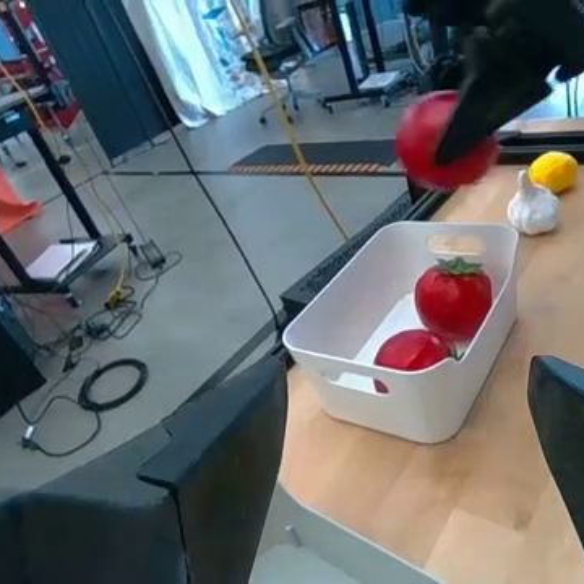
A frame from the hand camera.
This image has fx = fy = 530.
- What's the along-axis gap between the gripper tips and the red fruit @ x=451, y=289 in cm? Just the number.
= 29.6
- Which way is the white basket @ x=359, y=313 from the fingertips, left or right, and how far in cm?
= left by 1.3
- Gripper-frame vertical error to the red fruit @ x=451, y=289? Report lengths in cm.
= down by 8.1
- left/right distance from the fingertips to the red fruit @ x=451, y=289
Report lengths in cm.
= right by 6.0
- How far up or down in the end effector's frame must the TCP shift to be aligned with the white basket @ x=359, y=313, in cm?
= down by 12.9
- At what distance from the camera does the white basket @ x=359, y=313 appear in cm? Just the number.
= 49.6
